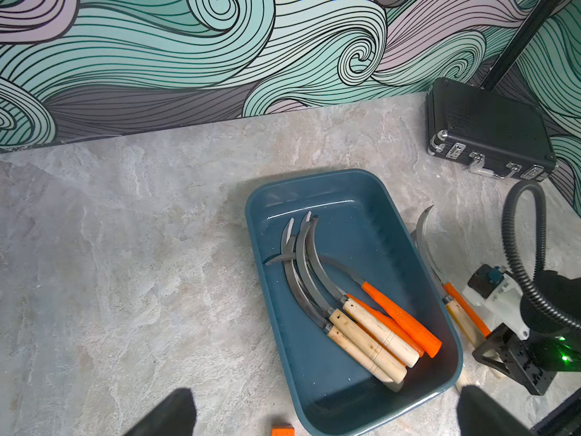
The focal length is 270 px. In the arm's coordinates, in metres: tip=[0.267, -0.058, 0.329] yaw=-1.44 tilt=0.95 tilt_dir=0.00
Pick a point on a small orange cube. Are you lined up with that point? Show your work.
Small orange cube: at (284, 435)
Spot straight below the gripper: (288, 388)
Offset right in the image: about 0.000 m
Offset up in the image: about -0.049 m
Image right, in the arm's axes = (cos(yaw), sin(yaw)) = (cos(-1.44), sin(-1.44)) = (0.130, -0.991)
Image up, in the arm's axes = (-sin(yaw), cos(yaw)) = (0.991, 0.130)
Move = offset right * image right + offset up * image up = 0.000 * (0.130, -0.991) + (-0.049) * (0.991, 0.130) = (-0.049, -0.006) m
Goal = tip + move = (0.267, -0.058) + (-0.049, -0.006) = (0.218, -0.064) m
Length of the move = sqrt((-0.049)^2 + (-0.006)^2) = 0.049 m
Lined up (within 0.02 m)? 0.049 >= 0.02, so no
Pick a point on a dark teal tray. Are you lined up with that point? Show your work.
Dark teal tray: at (342, 401)
Spot straight below the gripper: (288, 388)
Offset right in the image: about 0.081 m
Offset up in the image: about -0.018 m
Image right, in the arm's axes = (cos(yaw), sin(yaw)) = (cos(-1.44), sin(-1.44)) = (0.130, -0.991)
Image up, in the arm's axes = (-sin(yaw), cos(yaw)) = (0.991, 0.130)
Move = offset right * image right + offset up * image up = 0.081 * (0.130, -0.991) + (-0.018) * (0.991, 0.130) = (-0.007, -0.083) m
Goal = tip + move = (0.267, -0.058) + (-0.007, -0.083) = (0.260, -0.141) m
Length of the move = sqrt((-0.007)^2 + (-0.083)^2) = 0.083 m
Lined up (within 0.02 m)? 0.083 >= 0.02, so no
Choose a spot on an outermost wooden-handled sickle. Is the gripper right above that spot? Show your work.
Outermost wooden-handled sickle: at (374, 350)
Spot straight below the gripper: (288, 388)
Offset right in the image: about 0.126 m
Offset up in the image: about 0.046 m
Image right, in the arm's axes = (cos(yaw), sin(yaw)) = (cos(-1.44), sin(-1.44)) = (0.130, -0.991)
Image up, in the arm's axes = (-sin(yaw), cos(yaw)) = (0.991, 0.130)
Move = offset right * image right + offset up * image up = 0.126 * (0.130, -0.991) + 0.046 * (0.991, 0.130) = (0.062, -0.119) m
Goal = tip + move = (0.267, -0.058) + (0.062, -0.119) = (0.329, -0.177) m
Length of the move = sqrt(0.062^2 + (-0.119)^2) = 0.134 m
Lined up (within 0.02 m)? 0.134 >= 0.02, so no
